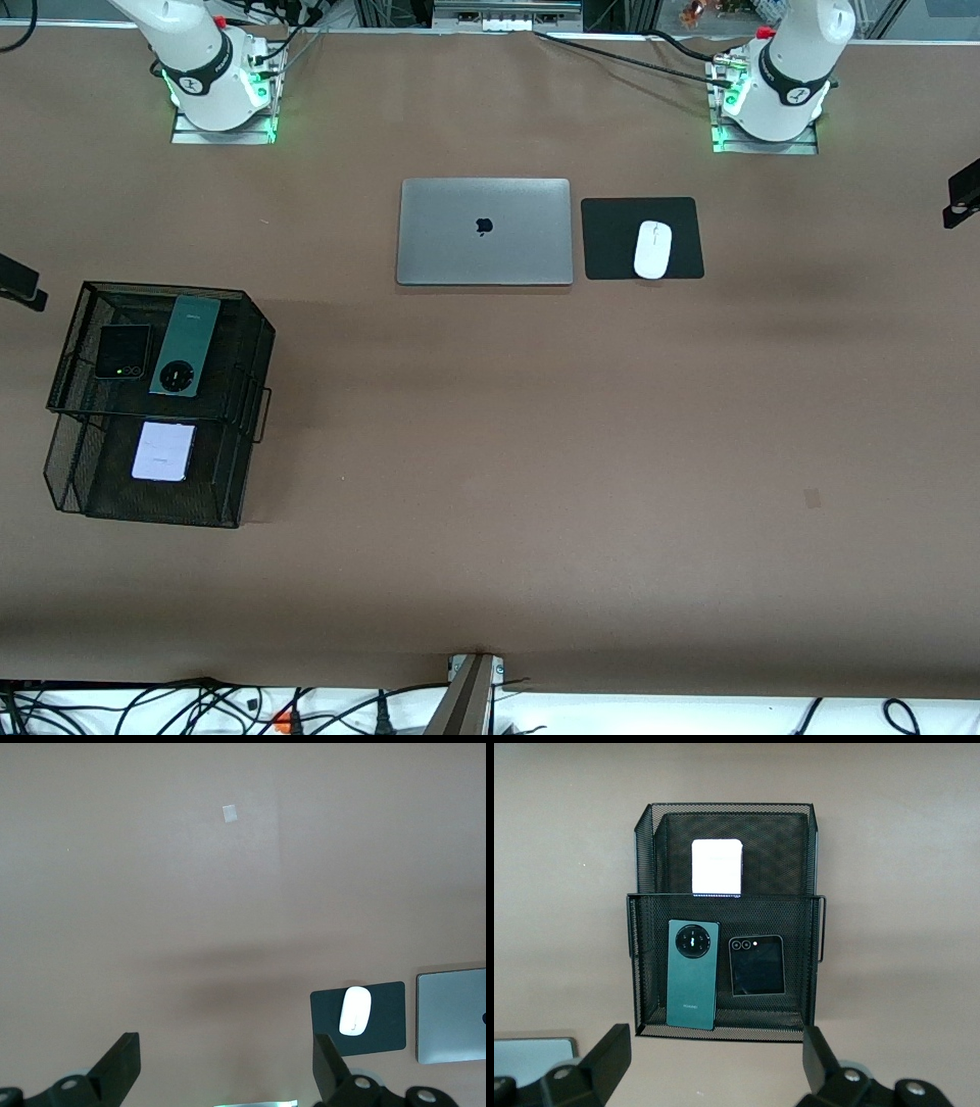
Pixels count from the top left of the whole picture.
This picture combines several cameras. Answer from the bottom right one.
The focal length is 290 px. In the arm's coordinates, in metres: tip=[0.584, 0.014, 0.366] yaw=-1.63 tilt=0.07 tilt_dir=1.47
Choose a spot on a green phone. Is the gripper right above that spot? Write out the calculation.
Green phone: at (691, 974)
Spot straight below the gripper: (741, 951)
Error right in the picture ≈ -0.068 m
Error up in the picture ≈ -0.032 m
Picture right, in the arm's axes = (cos(yaw), sin(yaw)) = (cos(-1.63), sin(-1.63)) = (-0.059, -0.998)
Picture up, in the arm's axes = (-sin(yaw), cos(yaw)) = (0.998, -0.059)
Move = error right * picture right + error up * picture up = -0.068 * (-0.059, -0.998) + (-0.032) * (0.998, -0.059) = (-0.028, 0.070) m
New position = tip + move = (0.584, 0.014) + (-0.028, 0.070) = (0.556, 0.084) m
Length of the move = sqrt((-0.028)^2 + 0.070^2) = 0.075 m
Lined up (within 0.02 m)? 0.075 >= 0.02, so no
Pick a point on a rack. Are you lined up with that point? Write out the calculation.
Rack: at (725, 898)
Spot straight below the gripper: (741, 951)
Error right in the picture ≈ -0.020 m
Error up in the picture ≈ 0.071 m
Picture right, in the arm's axes = (cos(yaw), sin(yaw)) = (cos(-1.63), sin(-1.63)) = (-0.059, -0.998)
Picture up, in the arm's axes = (-sin(yaw), cos(yaw)) = (0.998, -0.059)
Move = error right * picture right + error up * picture up = -0.020 * (-0.059, -0.998) + 0.071 * (0.998, -0.059) = (0.072, 0.016) m
New position = tip + move = (0.584, 0.014) + (0.072, 0.016) = (0.656, 0.030) m
Length of the move = sqrt(0.072^2 + 0.016^2) = 0.074 m
Lined up (within 0.02 m)? 0.074 >= 0.02, so no
